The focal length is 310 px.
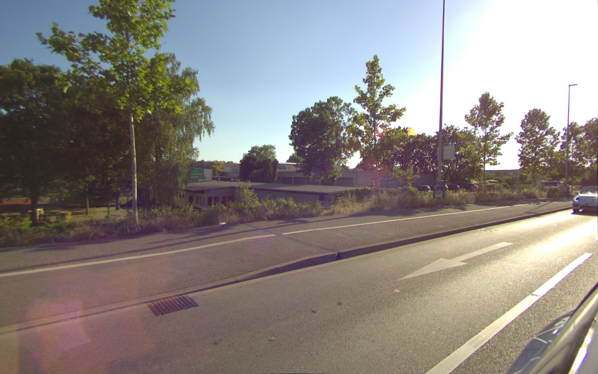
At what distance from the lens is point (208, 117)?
119ft

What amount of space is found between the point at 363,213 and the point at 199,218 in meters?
6.35

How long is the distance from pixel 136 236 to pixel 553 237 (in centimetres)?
1077

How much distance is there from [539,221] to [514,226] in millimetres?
2782

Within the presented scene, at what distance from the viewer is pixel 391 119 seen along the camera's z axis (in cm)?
1511

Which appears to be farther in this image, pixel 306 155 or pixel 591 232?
pixel 306 155

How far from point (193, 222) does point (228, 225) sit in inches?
47.2

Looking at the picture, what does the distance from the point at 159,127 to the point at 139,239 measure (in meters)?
25.8

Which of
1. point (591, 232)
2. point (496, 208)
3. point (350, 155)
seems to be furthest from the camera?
point (350, 155)

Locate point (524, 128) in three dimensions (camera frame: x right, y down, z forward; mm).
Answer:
(23872, -5475, 32186)

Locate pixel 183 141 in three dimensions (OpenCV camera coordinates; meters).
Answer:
(-12.24, -4.41, 34.07)

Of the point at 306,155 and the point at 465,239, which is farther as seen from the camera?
the point at 306,155

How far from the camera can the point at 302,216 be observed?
10712mm

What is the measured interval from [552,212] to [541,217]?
2.87m

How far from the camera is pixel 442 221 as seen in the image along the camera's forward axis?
414 inches

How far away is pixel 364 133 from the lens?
1661cm

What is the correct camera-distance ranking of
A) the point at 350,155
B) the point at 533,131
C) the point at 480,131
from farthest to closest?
the point at 350,155 → the point at 533,131 → the point at 480,131

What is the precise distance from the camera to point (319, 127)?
43.0m

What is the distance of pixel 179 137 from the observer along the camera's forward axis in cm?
3338

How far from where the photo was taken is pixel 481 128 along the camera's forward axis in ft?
81.0

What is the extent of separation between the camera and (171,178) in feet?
103

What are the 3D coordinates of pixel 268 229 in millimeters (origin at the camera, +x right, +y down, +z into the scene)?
(-682, 1169, 8138)

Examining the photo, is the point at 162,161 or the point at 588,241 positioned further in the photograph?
the point at 162,161
